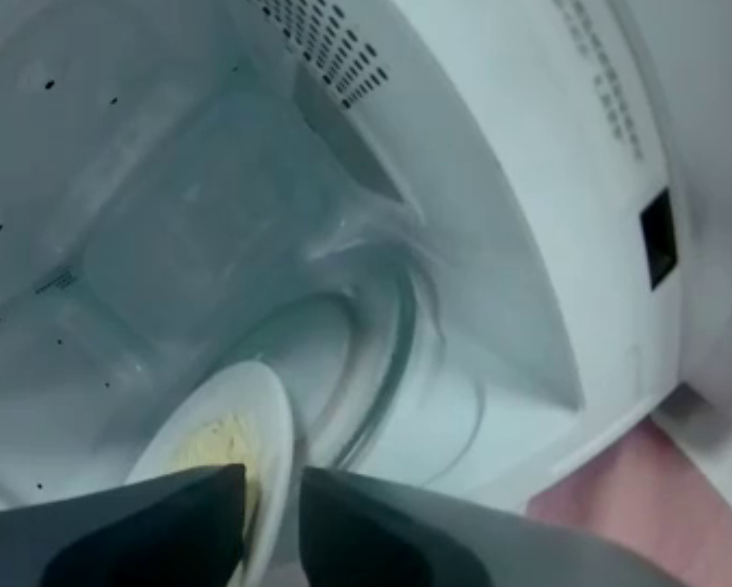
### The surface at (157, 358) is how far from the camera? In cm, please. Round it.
29 centimeters

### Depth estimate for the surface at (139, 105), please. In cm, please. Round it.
16 centimeters

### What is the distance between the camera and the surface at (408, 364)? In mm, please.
135 millimeters

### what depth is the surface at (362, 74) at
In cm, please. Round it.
7 centimeters

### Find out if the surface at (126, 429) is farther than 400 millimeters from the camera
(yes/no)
No

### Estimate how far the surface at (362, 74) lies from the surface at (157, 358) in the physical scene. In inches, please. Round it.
13 inches

